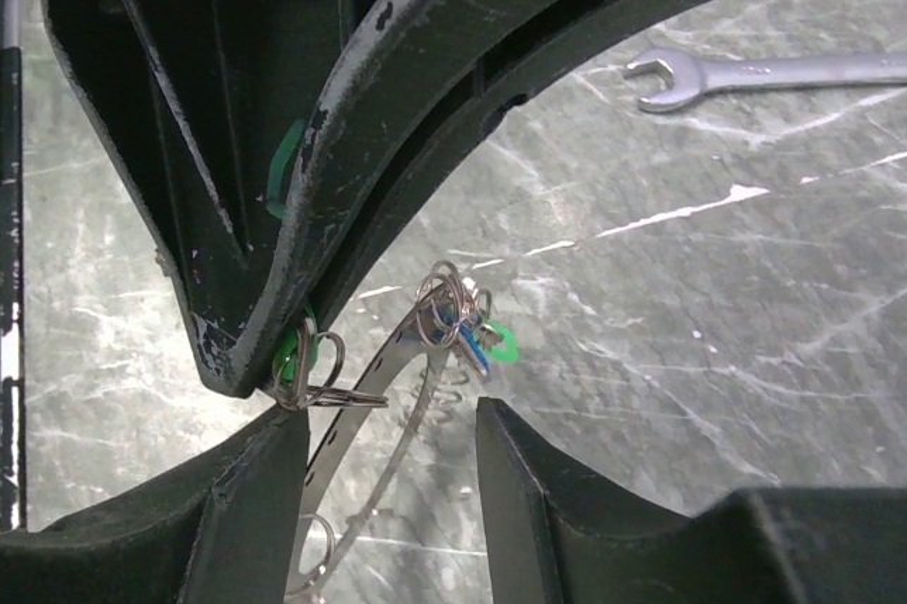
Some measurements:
With the silver wrench at x=795, y=68 as the destination, does the green key at x=293, y=354 travel closer to the camera or farther from the camera? Farther
In this photo, with respect to the silver wrench at x=795, y=68, does the green key at x=293, y=354 appear left or right? Left
Which direction on screen, down or up, brings the green key at x=293, y=354 to the silver wrench at x=795, y=68? Up
